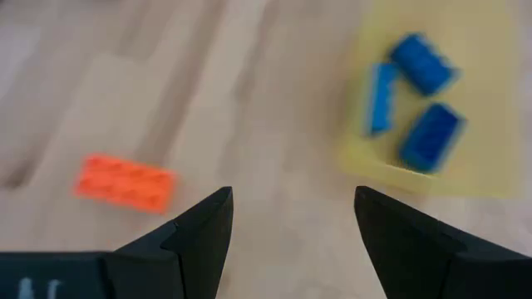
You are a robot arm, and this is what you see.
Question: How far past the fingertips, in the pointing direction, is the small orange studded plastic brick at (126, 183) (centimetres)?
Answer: About 7.8 centimetres

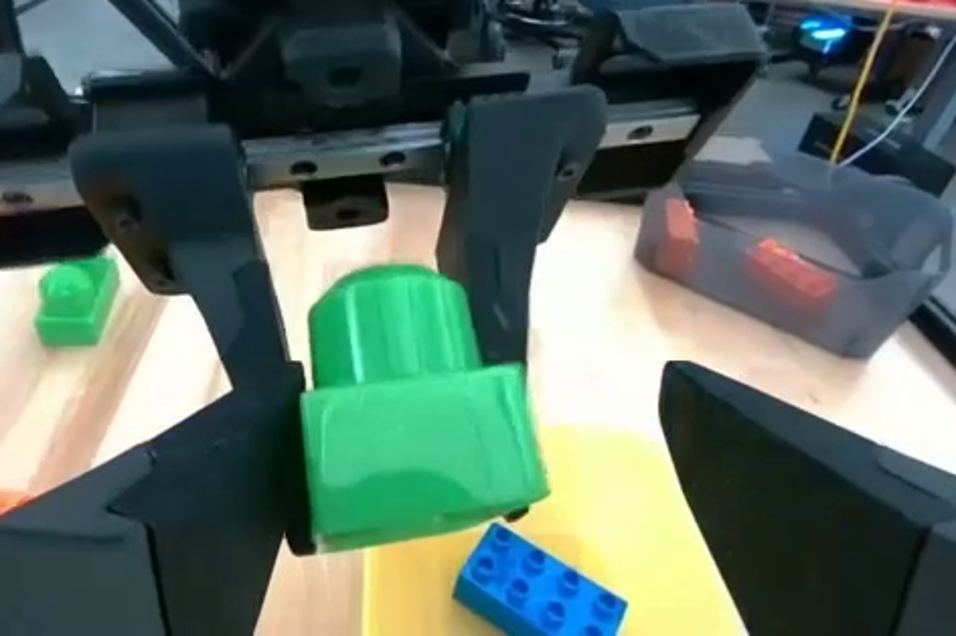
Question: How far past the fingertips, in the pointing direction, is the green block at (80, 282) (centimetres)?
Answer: About 24.3 centimetres

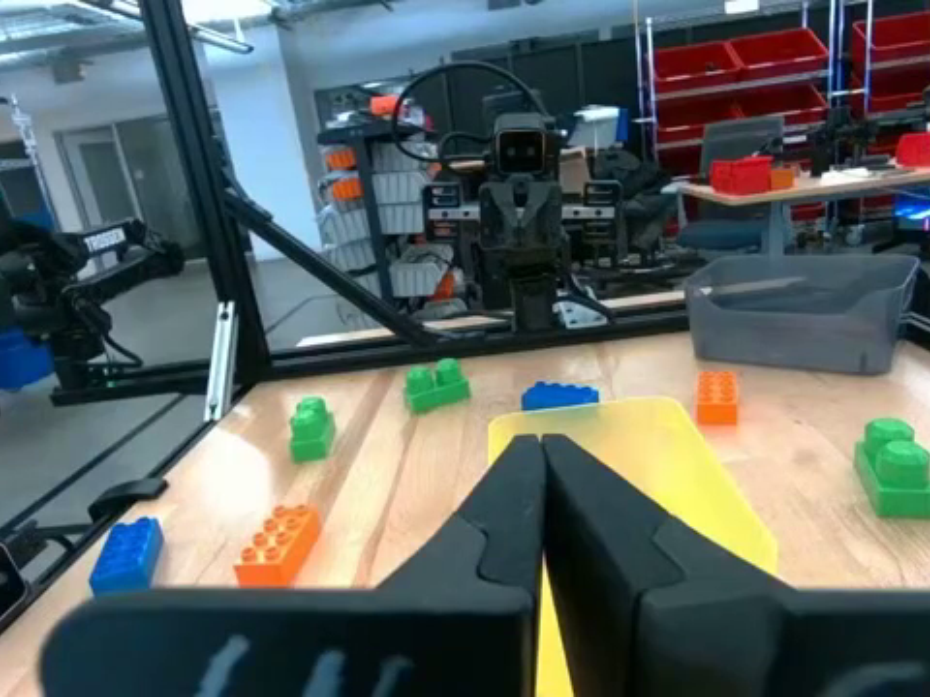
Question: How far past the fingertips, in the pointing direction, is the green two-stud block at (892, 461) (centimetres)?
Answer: About 22.5 centimetres

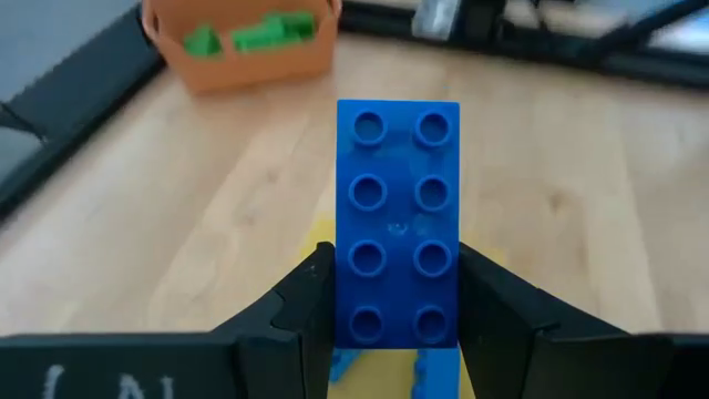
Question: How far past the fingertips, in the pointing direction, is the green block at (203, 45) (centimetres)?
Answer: About 35.6 centimetres

